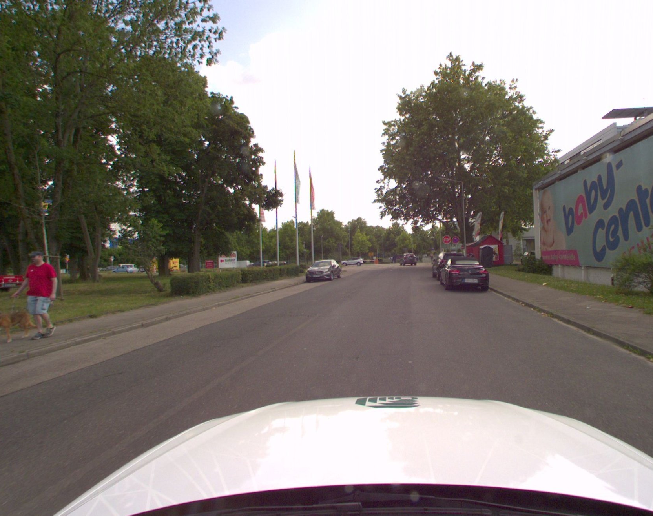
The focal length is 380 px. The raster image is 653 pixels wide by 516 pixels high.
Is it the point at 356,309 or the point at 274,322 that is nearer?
the point at 274,322

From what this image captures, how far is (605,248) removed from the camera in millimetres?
19115

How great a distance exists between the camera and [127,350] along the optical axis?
7.79m

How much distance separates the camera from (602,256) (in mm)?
19534

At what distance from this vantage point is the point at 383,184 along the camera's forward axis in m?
48.4

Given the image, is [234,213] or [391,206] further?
[391,206]

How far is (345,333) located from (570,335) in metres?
4.30

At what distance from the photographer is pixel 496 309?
9845mm

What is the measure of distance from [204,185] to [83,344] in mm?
30449

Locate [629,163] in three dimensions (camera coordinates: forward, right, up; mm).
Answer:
(16668, 14879, 4578)

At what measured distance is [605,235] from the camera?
19.1 metres

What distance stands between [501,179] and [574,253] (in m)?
12.8

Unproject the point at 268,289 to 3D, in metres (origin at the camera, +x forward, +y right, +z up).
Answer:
(20.66, -2.88, -1.61)

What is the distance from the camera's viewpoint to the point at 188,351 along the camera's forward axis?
23.1 ft

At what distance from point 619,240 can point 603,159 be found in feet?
15.2

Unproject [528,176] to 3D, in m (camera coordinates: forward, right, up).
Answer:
(34.95, 20.00, 7.97)

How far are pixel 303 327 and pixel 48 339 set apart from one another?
553cm

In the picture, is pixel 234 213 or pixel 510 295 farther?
pixel 234 213

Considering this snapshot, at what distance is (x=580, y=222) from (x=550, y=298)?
14.7 meters

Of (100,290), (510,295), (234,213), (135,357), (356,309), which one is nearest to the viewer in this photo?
(135,357)

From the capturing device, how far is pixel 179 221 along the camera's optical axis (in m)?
43.8

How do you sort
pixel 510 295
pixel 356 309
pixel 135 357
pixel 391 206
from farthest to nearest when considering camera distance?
pixel 391 206, pixel 510 295, pixel 356 309, pixel 135 357

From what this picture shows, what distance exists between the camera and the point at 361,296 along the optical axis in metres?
14.5
